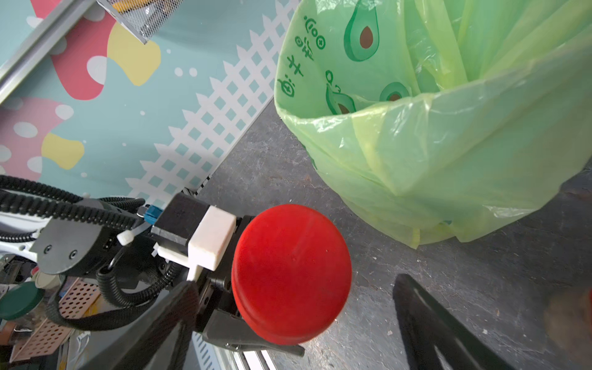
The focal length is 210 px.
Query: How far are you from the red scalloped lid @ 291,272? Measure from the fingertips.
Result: My estimate: 1.2cm.
